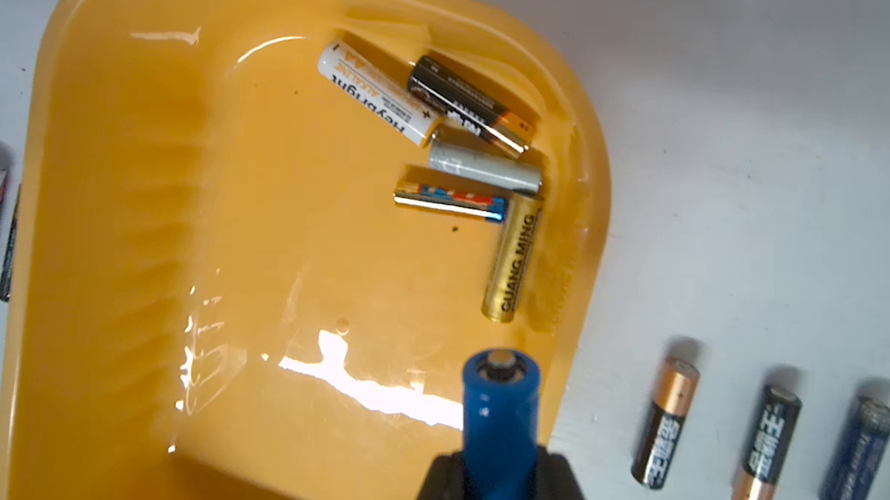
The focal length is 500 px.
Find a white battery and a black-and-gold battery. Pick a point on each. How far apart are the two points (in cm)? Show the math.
White battery: pixel (356, 76), depth ≈ 18.1 cm
Black-and-gold battery: pixel (675, 386), depth ≈ 19.1 cm
Offset in the image plane ≈ 16.2 cm
Depth offset = 19.1 − 18.1 = 1.0 cm
Distance = √(offset in the image plane² + depth offset²) = √(16.2² + 1.0²) = 16.2 cm
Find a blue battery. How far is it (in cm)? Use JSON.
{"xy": [871, 417], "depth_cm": 18.9}
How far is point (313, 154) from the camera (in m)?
0.20
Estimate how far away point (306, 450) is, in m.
0.22
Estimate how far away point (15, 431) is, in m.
0.15
